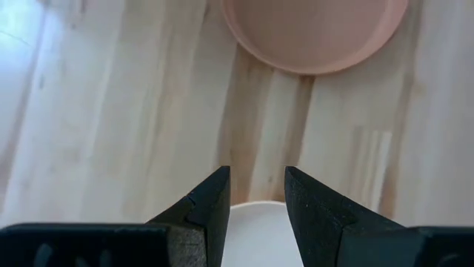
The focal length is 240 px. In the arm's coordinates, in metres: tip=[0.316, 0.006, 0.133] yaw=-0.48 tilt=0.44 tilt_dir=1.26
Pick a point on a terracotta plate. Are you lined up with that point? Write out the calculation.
Terracotta plate: at (312, 36)
Going straight down, the gripper lands at: (259, 165)
Offset right in the image ≈ 0.057 m
Offset up in the image ≈ 0.137 m
Image right, in the arm's axes = (cos(yaw), sin(yaw)) = (cos(-0.48), sin(-0.48)) = (0.887, -0.462)
Image up, in the arm's axes = (-sin(yaw), cos(yaw)) = (0.462, 0.887)
Move = offset right × image right + offset up × image up = 0.057 × (0.887, -0.462) + 0.137 × (0.462, 0.887) = (0.114, 0.095) m
New position = tip + move = (0.316, 0.006) + (0.114, 0.095) = (0.430, 0.101) m
Length of the move = √(0.114² + 0.095²) = 0.148 m
Lined up (within 0.02 m)? 0.148 ≥ 0.02, so no
